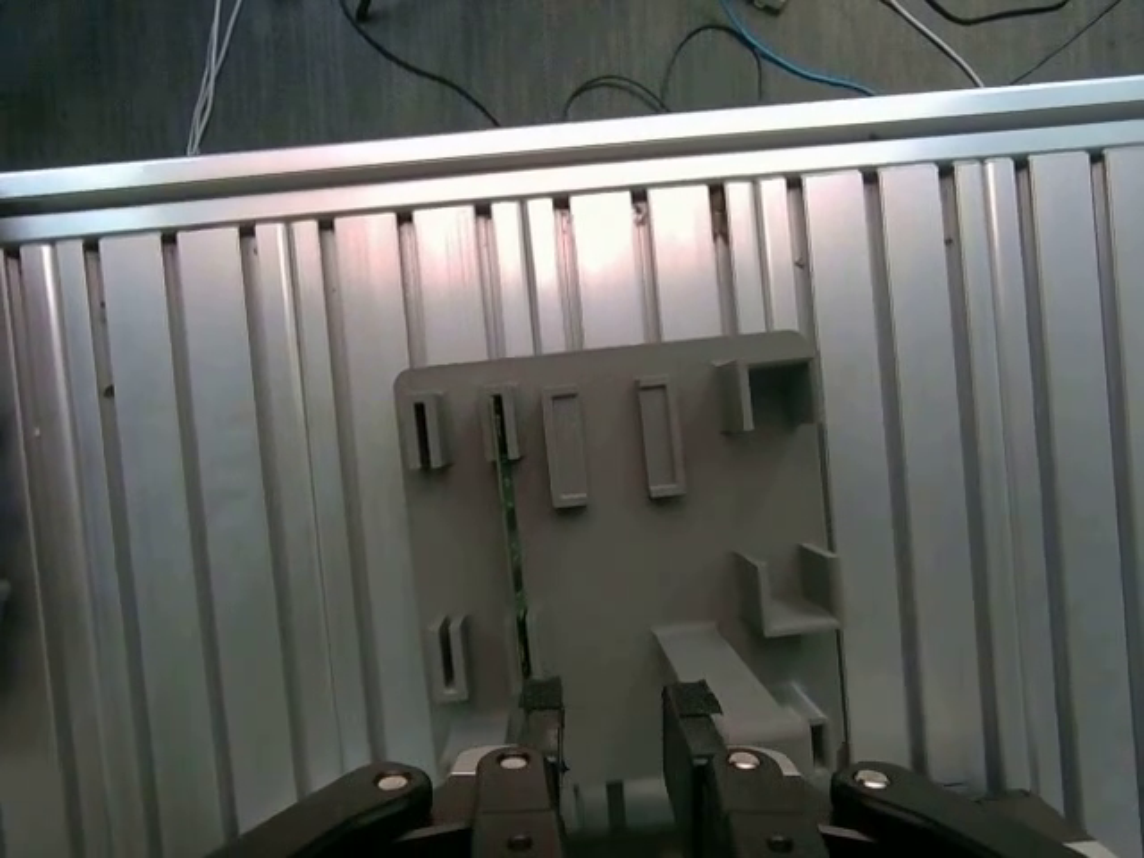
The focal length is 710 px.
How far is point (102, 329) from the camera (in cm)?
36.2
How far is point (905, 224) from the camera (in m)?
0.361
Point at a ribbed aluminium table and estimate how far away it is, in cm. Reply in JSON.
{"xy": [215, 535], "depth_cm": 35.7}
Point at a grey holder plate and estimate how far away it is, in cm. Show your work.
Position in the image: (608, 588)
Opposite edges: (603, 351), (645, 776)
Span in the image = sqrt((645 - 603)^2 + (776 - 351)^2) = 427 px
True span ≈ 21.6 cm
Distance = focal length * true span / span in the image = 710 * 21.6 / 427 = 35.9 cm
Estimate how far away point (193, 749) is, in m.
0.358
